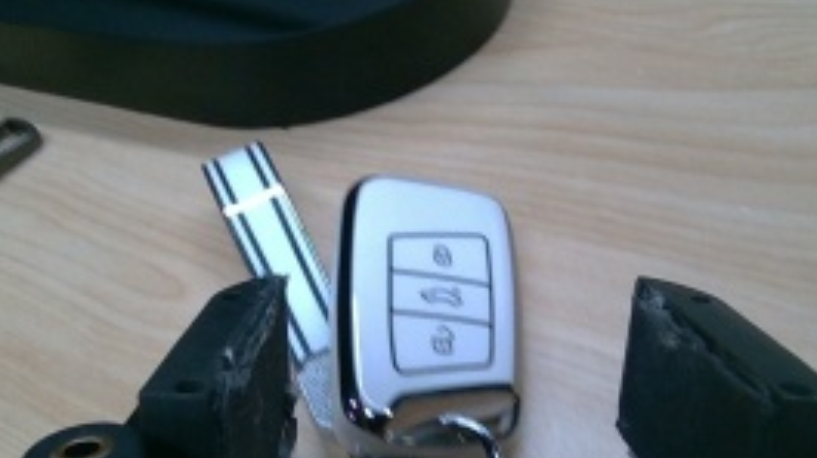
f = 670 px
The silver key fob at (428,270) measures 0.036 metres across.
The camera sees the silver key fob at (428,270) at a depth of 0.137 metres.
